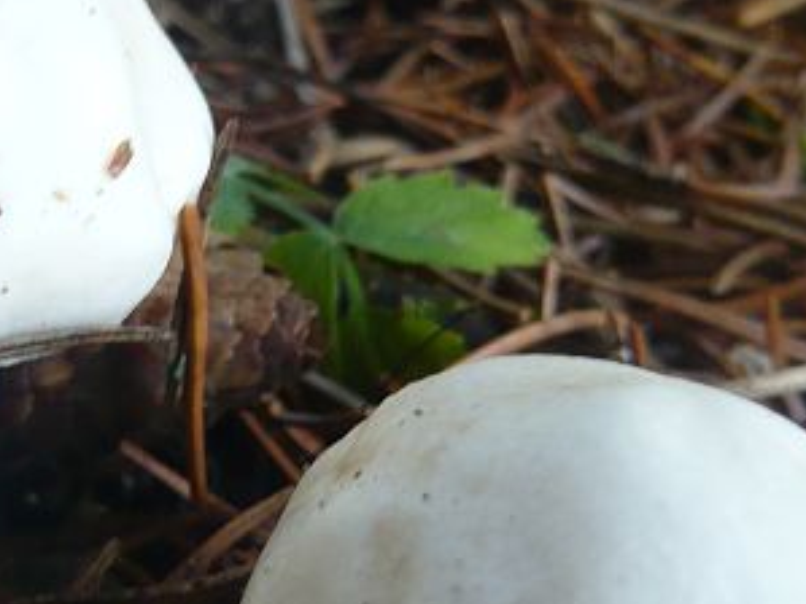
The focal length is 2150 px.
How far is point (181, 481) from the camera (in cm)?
11.3
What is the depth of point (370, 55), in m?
0.151
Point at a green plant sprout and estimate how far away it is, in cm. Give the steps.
Location: (376, 238)
Opposite edges: (211, 222), (537, 262)
Size in the image = √((537 - 211)² + (262 - 222)²) = 328 px
Physical size ≈ 1.8 cm
Distance = focal length × physical size / size in the image = 2150 × 1.8 / 328 = 11.8 cm
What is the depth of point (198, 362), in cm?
10.9
